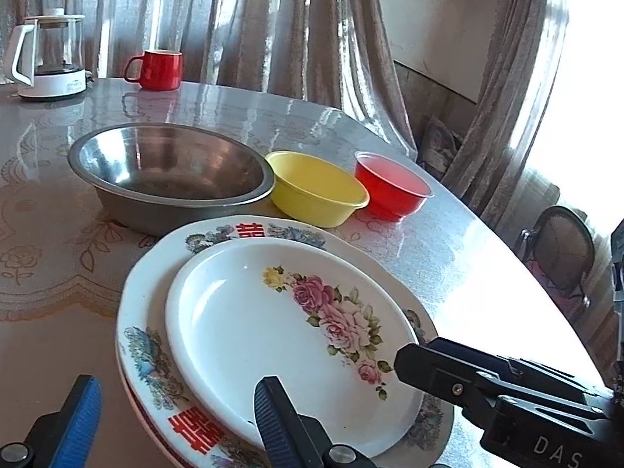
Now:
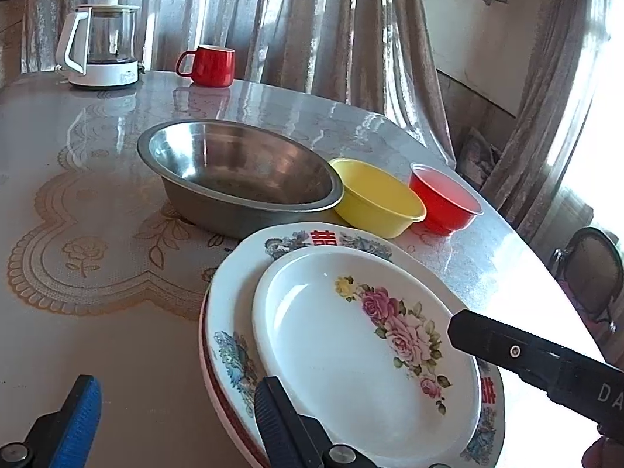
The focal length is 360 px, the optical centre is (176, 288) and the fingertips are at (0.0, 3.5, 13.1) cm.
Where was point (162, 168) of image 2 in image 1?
[90, 174]
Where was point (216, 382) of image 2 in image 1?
[126, 376]
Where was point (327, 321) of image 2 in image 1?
[254, 312]
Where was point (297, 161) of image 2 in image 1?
[230, 157]
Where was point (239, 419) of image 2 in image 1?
[146, 412]
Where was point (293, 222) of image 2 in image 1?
[221, 216]
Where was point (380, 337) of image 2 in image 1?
[312, 325]
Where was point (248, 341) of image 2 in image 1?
[162, 336]
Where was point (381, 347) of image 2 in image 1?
[313, 336]
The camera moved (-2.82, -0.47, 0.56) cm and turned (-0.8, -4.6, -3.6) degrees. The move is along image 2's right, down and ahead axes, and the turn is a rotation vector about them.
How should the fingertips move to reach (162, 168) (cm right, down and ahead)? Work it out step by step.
Match in image 1: (90, 174)
Lens distortion: too large to triangulate
Depth by eye ≈ 24.4 cm
Right of the camera ≈ -1.0 cm
Down from the camera ≈ -8.5 cm
From the fingertips = (right, down, depth) - fingertips = (-1.0, -8.5, 24.4) - (0.0, 3.5, 13.1) = (-1.0, -12.0, 11.3) cm
Between the fingers? no
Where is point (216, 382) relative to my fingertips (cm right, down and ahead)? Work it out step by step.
Match in image 1: (126, 376)
Lens distortion: small
Without the rotation = (126, 376) rotated by (0.8, 4.6, 3.6) degrees = (150, 368)
Disparity in x = 150 - 216 = -66 px
Pixels from centre = 150 - 176 = -26 px
Depth = (focal length · move right - pixels from centre · move ahead) / disparity = (360 · (-2.82) - (-26) · 0.56) / (-66) = (-1015.2 - (-14.56)) / (-66) = -1000.64 / (-66) = 15.2 cm
Right of the camera = (x - centre x) · depth / focal length = (216 - 176) · 15.2 / 360 = 1.7 cm
Down from the camera = (y - centre y) · depth / focal length = (382 - 288) · 15.2 / 360 = 4.0 cm
From the fingertips = (right, down, depth) - fingertips = (1.7, 4.0, 15.2) - (0.0, 3.5, 13.1) = (1.7, 0.5, 2.1) cm
Between the fingers? no
